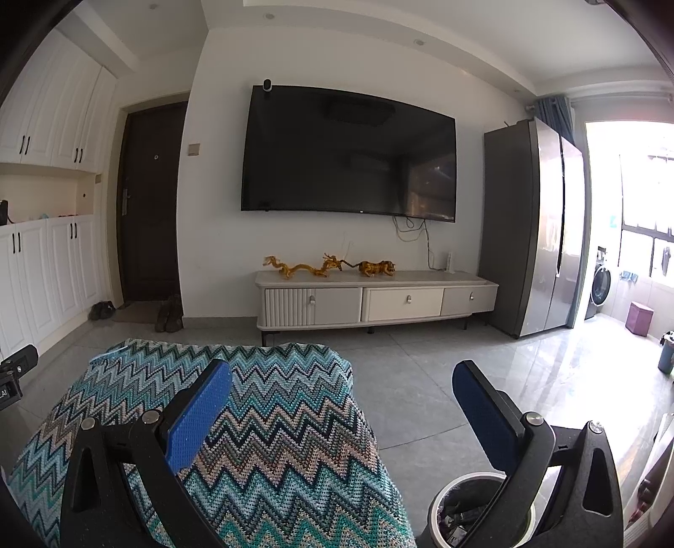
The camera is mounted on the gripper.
**Question:** Are the camera and the tall fridge located at (531,236) separated by more than 300 centimetres?
**Answer:** No

**Question:** Distance from the tall fridge located at (531,236) to the wall TV located at (350,152)? [cm] Round it. Write numbers in words.
**Answer:** One hundred forty-four centimetres

**Question:** What is the distance between the camera and the wall TV located at (350,152)? [cm] Round it. Write numbers in words.
**Answer:** One hundred fifty-seven centimetres

**Question:** The surface at (337,385) or the low white TV cabinet located at (379,304), farther from camera?
**Answer:** The low white TV cabinet located at (379,304)

**Question:** please estimate depth for the surface at (349,76)
[cm] Round it. Write numbers in words.
**Answer:** One hundred forty-five centimetres

